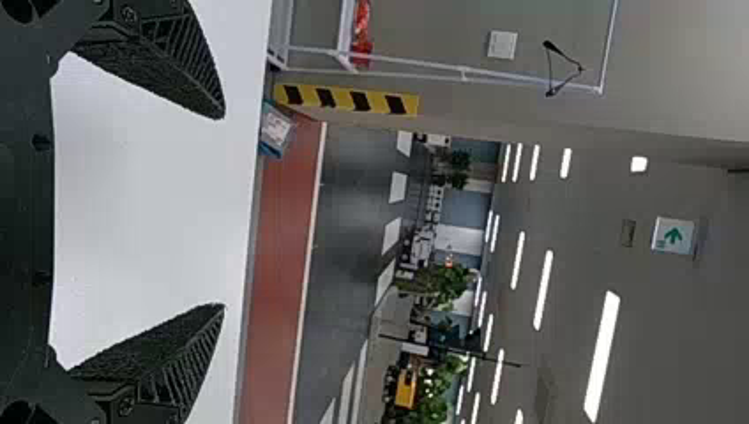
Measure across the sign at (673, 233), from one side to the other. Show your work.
Actual size ≈ 21.2 cm
Opposite edges: (671, 251), (675, 219)
Apparent size = sqrt((675 - 671)^2 + (251 - 219)^2) = 32 px
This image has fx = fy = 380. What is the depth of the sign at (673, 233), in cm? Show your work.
Distance from the camera = focal length * actual size / apparent size = 380 * 21.2 / 32 = 251.8 cm
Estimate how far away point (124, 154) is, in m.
0.265
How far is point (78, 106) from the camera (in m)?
0.228
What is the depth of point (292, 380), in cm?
320.4
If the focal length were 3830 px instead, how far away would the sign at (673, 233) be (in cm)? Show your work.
Distance from the camera = focal length * actual size / apparent size = 3830 * 21.2 / 32 = 2537.4 cm
